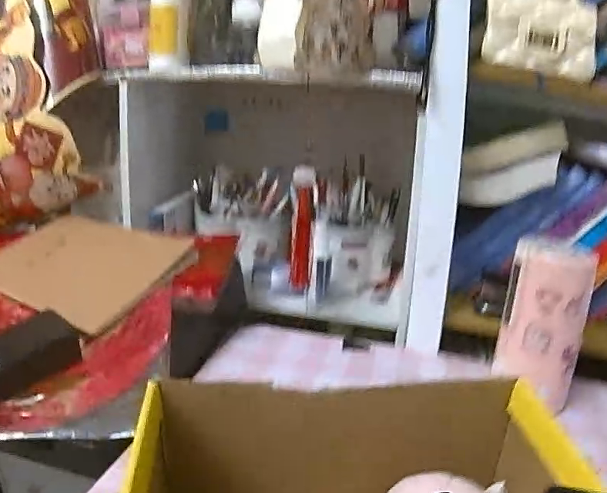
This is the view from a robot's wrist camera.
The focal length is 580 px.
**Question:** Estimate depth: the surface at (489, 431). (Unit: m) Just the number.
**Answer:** 0.358

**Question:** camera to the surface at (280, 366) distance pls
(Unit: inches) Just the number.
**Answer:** 23.8

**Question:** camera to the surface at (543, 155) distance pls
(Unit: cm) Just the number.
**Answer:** 62.4

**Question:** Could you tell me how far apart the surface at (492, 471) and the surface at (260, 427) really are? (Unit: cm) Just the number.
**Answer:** 16.8

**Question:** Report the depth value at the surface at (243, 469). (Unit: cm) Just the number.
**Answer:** 34.9

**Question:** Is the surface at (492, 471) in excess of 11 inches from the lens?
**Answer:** Yes.

